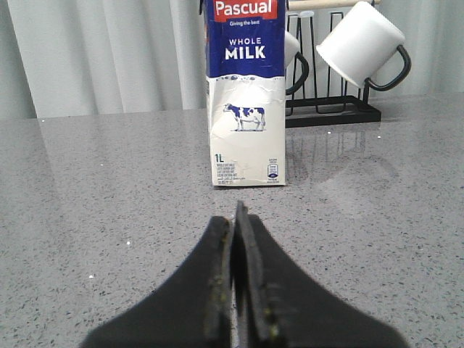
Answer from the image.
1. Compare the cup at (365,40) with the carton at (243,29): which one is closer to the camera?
the carton
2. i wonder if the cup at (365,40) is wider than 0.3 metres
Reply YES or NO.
NO
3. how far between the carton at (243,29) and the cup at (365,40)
around 9.6 inches
